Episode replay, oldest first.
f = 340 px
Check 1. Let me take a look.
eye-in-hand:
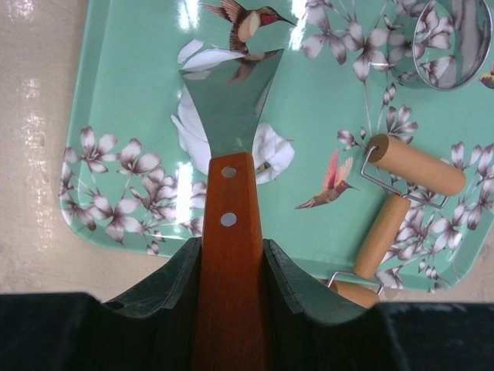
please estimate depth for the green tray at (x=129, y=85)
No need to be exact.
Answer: ~262 millimeters
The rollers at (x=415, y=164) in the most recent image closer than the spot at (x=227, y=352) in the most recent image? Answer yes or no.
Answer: No
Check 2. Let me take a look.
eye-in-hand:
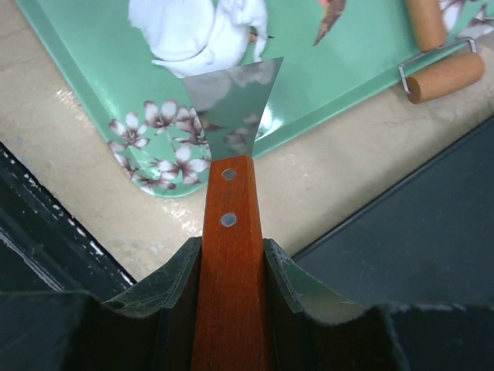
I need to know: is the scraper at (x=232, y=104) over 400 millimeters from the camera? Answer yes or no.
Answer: No
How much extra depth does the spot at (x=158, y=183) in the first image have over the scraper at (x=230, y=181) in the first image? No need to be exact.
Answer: ~137 millimeters
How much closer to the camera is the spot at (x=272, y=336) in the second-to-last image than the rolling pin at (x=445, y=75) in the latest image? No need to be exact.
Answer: 197 millimeters
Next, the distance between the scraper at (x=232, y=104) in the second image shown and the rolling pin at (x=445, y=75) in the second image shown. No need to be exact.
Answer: ~198 millimeters
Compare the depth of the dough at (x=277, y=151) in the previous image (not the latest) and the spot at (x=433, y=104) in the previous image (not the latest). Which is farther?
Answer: The spot at (x=433, y=104) in the previous image (not the latest)
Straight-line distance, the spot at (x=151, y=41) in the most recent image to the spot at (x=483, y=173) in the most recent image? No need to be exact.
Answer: ~358 millimeters
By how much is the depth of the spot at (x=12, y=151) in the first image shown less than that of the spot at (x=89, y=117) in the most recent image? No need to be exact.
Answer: 57 millimeters
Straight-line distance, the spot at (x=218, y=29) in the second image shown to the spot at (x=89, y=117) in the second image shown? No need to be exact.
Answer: ~146 millimeters
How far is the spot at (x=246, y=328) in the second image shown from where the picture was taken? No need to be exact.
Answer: ~93 millimeters
